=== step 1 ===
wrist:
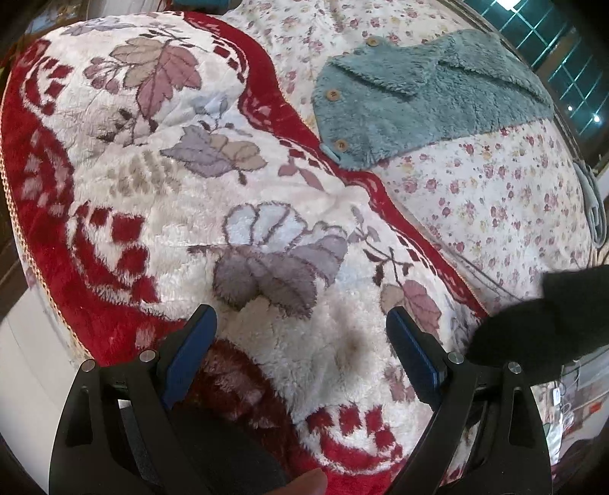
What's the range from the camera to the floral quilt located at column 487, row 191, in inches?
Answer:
Relative to the camera, the floral quilt located at column 487, row 191 sits at a depth of 16.6 in.
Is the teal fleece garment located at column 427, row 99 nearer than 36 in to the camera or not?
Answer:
Yes
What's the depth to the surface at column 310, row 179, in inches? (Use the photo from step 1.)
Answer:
The estimated depth of the surface at column 310, row 179 from the camera is 12.5 in.
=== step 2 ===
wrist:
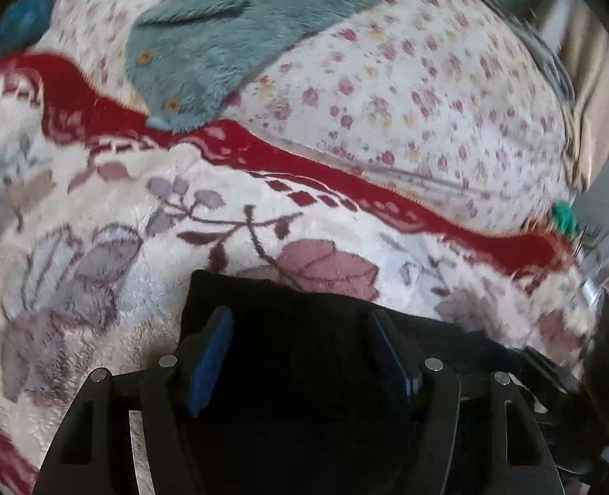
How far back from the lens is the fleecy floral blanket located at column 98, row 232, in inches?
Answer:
The fleecy floral blanket located at column 98, row 232 sits 4.9 in from the camera.
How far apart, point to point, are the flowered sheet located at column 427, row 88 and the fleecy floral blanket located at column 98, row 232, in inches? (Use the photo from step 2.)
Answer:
The vector from the flowered sheet located at column 427, row 88 to the fleecy floral blanket located at column 98, row 232 has a length of 20.5 in.
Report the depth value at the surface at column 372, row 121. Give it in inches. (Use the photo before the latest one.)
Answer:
Measured from the camera, the surface at column 372, row 121 is 15.8 in away.
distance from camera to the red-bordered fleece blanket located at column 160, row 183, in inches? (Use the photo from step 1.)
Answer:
The red-bordered fleece blanket located at column 160, row 183 appears at a camera distance of 7.4 in.
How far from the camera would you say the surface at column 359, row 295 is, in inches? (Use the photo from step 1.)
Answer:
The distance from the camera to the surface at column 359, row 295 is 9.0 in.
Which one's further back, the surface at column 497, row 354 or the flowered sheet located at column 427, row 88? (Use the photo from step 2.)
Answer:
Comparing how far the surface at column 497, row 354 and the flowered sheet located at column 427, row 88 are from the camera, the farther is the flowered sheet located at column 427, row 88.
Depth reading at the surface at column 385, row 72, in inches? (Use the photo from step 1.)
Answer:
As far as I can tell, the surface at column 385, row 72 is 14.4 in from the camera.
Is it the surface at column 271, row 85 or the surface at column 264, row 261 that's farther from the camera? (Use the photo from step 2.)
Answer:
Of the surface at column 271, row 85 and the surface at column 264, row 261, the more remote from the camera is the surface at column 271, row 85.
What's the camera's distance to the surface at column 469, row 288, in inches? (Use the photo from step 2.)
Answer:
The surface at column 469, row 288 appears at a camera distance of 10.4 in.
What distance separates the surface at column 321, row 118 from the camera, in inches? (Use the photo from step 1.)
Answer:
The depth of the surface at column 321, row 118 is 17.2 in.
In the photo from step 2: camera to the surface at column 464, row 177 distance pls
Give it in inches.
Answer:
In camera coordinates, the surface at column 464, row 177 has a depth of 16.3 in.
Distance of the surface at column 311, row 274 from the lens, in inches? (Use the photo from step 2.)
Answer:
The distance between the lens and the surface at column 311, row 274 is 7.5 in.
